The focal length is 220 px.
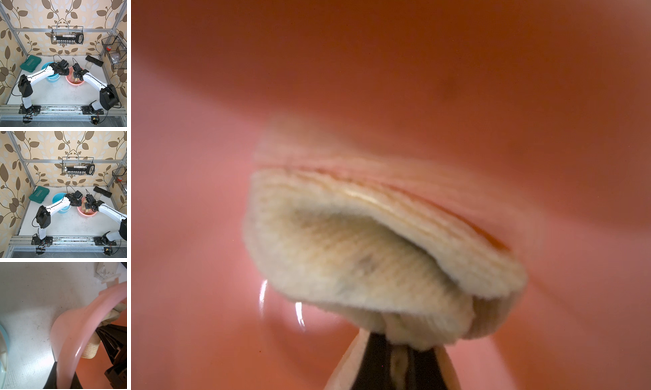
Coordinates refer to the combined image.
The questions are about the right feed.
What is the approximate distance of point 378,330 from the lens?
83 mm

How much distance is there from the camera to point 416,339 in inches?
2.95

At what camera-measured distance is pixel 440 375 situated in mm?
70

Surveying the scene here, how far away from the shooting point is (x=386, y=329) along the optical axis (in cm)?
8.0

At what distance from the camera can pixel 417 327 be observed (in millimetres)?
76

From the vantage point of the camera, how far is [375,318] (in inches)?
3.29
